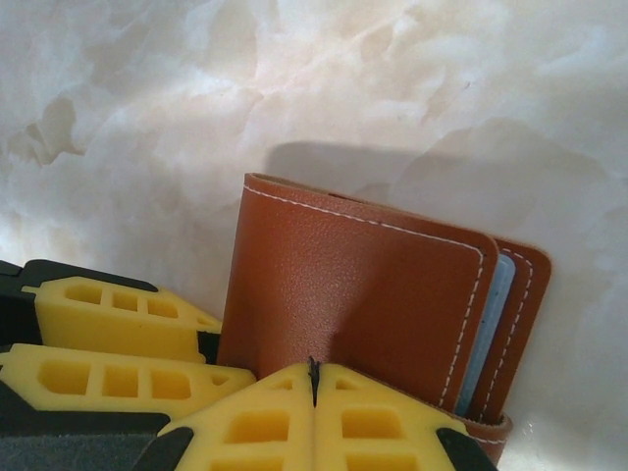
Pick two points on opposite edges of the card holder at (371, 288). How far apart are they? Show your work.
Physical span ~ 7.8 cm
Edge pixels: (231, 274), (520, 355)
Span in the image = sqrt((520 - 231)**2 + (355 - 274)**2) = 300 px
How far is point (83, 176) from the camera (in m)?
0.166
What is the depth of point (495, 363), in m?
0.086
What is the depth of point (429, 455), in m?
0.056
